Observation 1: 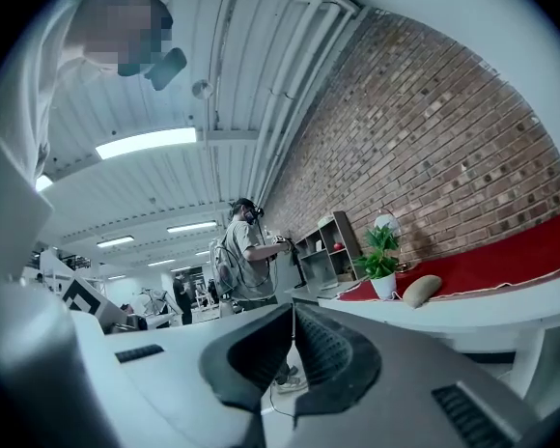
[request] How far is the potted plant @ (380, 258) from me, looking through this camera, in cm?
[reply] Around 48 centimetres.
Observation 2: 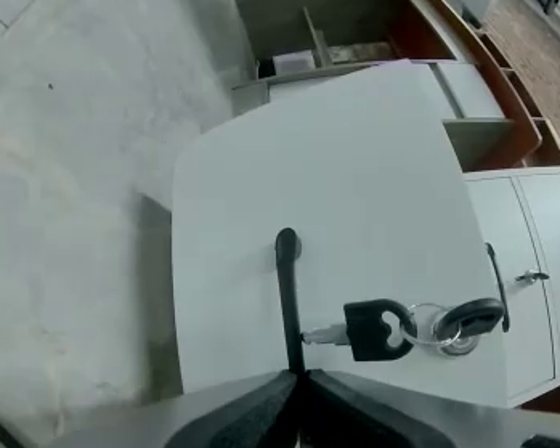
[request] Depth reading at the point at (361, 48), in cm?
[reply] Around 113 centimetres.
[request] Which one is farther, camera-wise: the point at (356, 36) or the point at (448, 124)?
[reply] The point at (356, 36).
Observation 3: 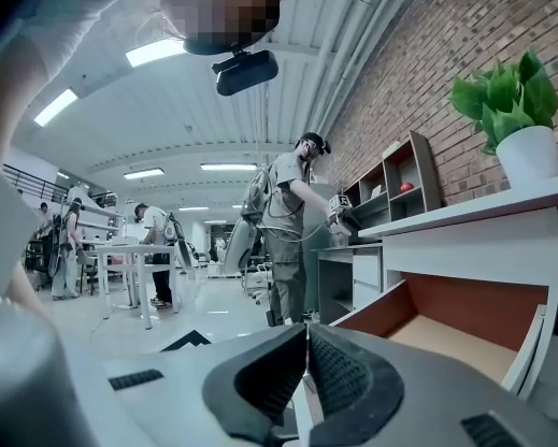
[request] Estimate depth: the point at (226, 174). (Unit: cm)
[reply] Around 422 centimetres.
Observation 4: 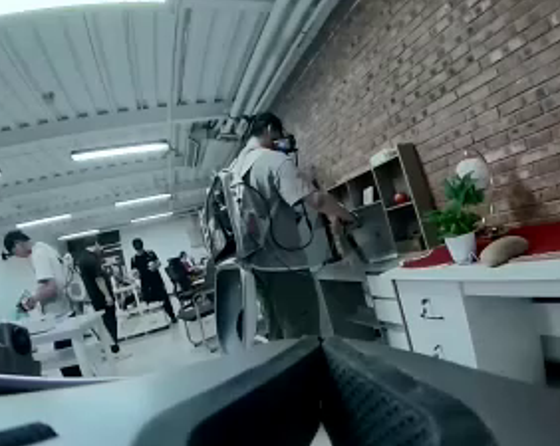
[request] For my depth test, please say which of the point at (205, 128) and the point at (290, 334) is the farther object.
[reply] The point at (205, 128).
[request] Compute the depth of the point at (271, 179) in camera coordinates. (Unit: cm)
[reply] Around 140 centimetres.
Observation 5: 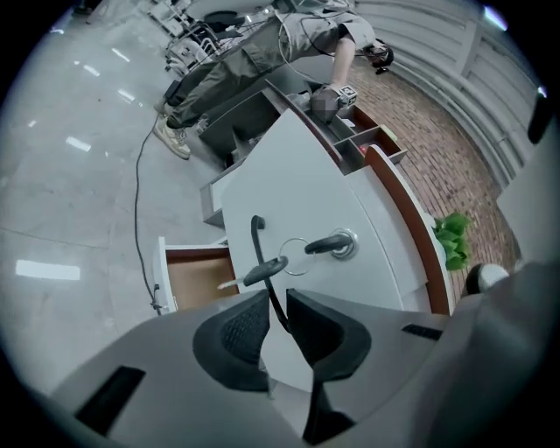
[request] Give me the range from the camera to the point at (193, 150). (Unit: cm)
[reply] Around 80 centimetres.
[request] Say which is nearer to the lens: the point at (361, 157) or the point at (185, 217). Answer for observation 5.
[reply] The point at (185, 217).
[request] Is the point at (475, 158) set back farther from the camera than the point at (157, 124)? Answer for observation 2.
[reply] Yes.
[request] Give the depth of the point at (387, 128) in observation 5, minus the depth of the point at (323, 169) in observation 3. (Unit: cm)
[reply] -195 centimetres.
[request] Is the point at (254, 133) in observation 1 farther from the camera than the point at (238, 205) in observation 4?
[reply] Yes.
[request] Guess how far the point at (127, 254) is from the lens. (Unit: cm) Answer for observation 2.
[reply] Around 20 centimetres.
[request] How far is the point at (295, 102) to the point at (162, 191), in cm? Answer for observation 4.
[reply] Around 268 centimetres.
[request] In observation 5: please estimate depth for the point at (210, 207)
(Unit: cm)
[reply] Around 67 centimetres.
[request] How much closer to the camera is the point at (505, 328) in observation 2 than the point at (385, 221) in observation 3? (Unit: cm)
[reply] 82 centimetres.
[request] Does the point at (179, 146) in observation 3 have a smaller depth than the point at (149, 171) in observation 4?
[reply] Yes.
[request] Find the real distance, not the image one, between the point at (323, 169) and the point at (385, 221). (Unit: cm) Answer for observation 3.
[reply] Around 183 centimetres.
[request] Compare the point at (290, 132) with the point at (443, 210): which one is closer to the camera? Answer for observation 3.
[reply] The point at (443, 210).
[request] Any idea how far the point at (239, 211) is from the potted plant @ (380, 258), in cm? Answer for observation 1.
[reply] Around 107 centimetres.
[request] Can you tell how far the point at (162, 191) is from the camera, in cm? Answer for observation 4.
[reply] Around 450 centimetres.
